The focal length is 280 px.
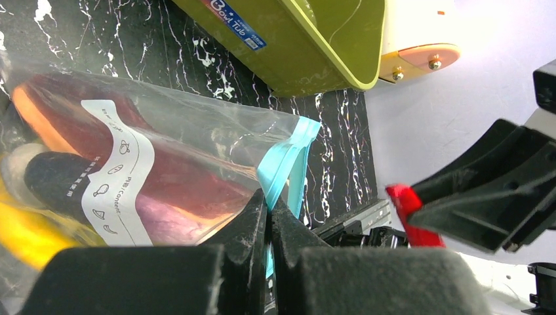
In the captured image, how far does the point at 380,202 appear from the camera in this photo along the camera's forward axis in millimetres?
812

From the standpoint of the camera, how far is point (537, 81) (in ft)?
0.759

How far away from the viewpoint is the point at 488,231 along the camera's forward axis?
242 millimetres

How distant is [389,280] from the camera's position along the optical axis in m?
0.031

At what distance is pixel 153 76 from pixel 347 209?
1.668 feet

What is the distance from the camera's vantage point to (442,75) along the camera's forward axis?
0.697 m

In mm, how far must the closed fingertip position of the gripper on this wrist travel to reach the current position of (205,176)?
48

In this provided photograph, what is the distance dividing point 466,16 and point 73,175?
0.821 metres

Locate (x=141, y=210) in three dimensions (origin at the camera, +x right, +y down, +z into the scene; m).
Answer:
(-0.085, 0.032, 0.182)

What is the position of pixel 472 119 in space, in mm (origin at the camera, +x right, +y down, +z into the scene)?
(470, -97, 661)

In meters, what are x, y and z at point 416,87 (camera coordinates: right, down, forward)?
(0.378, -0.191, 0.739)

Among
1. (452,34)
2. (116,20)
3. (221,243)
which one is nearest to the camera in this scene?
(221,243)

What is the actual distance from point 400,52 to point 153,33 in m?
0.416

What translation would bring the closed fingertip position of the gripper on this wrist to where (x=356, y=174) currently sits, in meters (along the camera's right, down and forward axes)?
(0.215, 0.017, 0.574)

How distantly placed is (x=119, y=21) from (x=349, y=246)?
55.4 cm

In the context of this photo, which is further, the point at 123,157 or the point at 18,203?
the point at 18,203

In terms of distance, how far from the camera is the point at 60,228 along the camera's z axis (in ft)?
0.772

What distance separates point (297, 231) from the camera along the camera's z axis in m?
0.089

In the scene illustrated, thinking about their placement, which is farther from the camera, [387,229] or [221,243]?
[387,229]

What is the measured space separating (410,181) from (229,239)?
80.4 centimetres

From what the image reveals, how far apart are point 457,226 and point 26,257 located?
0.357 meters

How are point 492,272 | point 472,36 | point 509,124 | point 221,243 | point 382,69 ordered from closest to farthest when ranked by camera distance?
point 221,243, point 509,124, point 492,272, point 382,69, point 472,36

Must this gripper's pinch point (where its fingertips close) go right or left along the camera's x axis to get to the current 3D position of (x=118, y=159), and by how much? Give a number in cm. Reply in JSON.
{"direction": "left", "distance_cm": 10.4}

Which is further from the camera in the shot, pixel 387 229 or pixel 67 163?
pixel 387 229

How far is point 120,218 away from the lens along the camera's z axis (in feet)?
0.607

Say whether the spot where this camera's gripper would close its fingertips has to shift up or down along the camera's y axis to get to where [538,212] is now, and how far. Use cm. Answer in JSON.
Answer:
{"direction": "down", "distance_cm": 2.4}

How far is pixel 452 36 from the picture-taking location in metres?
0.513
